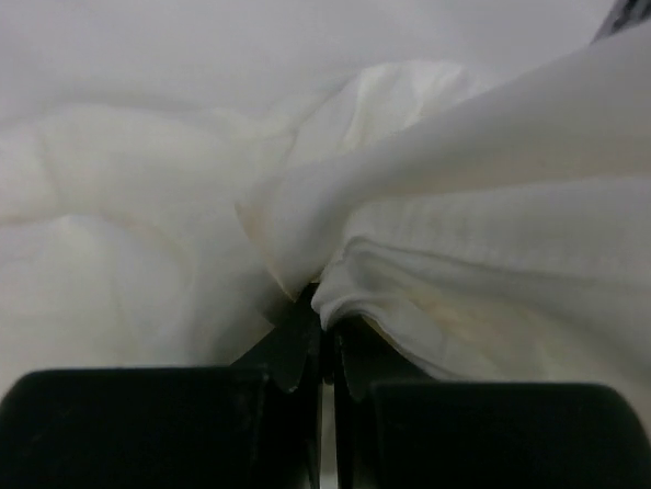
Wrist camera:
Query: Compute the depth of pixel [366, 348] in camera coordinates. Tell me briefly.
Result: 90 mm.
Query: Pixel [125, 166] — depth? Tell me briefly.
Result: Looks like 214 mm.
Query: How far off is pixel [24, 185] from whoever took this picture? Tell me briefly.
Result: 201 mm from the camera.
Query: In this image, which is closer: pixel [424, 52] or pixel [63, 457]? Tell me briefly.
Result: Pixel [63, 457] is nearer.
Query: How far from pixel [433, 40] is pixel [424, 52]? Tell me briefly.
Result: 12 mm
Query: I'd like to know the distance between pixel [63, 457] and pixel [24, 185]. Tell me briefly.
Result: 216 mm or so.
Query: What is the distance between the camera and pixel [426, 91]? Tell me briefly.
Result: Depth: 256 mm.
